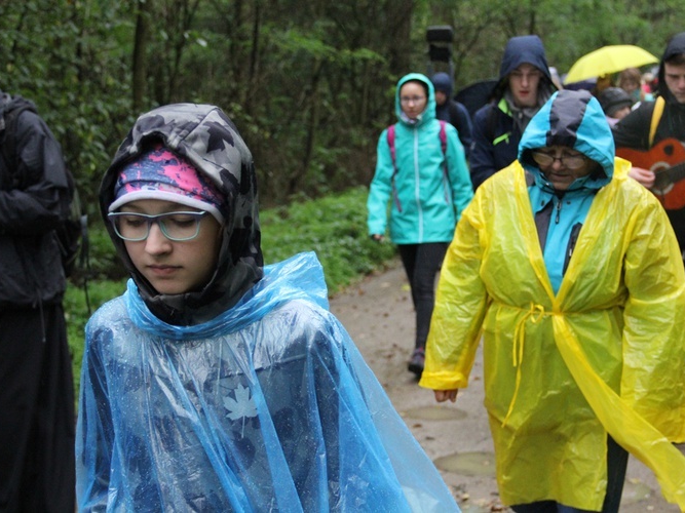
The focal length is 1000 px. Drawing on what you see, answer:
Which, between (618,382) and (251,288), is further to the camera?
(618,382)

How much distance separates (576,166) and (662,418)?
1031mm

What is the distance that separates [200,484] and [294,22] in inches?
650

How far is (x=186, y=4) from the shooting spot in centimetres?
1305

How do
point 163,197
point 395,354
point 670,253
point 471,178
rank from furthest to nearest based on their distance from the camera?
point 395,354 > point 471,178 > point 670,253 > point 163,197

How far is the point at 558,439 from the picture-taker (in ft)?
13.3

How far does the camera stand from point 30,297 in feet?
14.9

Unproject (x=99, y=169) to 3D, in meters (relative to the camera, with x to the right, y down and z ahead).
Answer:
(-2.36, -0.84, 9.71)

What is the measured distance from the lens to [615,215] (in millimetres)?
3849

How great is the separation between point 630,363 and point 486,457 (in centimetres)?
238

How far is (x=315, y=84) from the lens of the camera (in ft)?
60.7

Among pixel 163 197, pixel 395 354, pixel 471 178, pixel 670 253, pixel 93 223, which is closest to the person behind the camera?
pixel 163 197

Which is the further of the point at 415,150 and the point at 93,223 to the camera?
the point at 93,223

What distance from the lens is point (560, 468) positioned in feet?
13.2

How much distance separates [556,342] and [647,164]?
2059 mm

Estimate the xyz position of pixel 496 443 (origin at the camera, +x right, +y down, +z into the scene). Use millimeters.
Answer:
(654, 795, 4249)

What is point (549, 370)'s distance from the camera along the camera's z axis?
4000 mm

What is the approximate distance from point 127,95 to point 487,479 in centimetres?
686

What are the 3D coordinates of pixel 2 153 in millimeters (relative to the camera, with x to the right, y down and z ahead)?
(-1551, -471, 4559)

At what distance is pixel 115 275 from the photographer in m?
11.2

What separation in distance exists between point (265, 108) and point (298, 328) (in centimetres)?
1593

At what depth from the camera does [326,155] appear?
752 inches

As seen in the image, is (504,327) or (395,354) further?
(395,354)
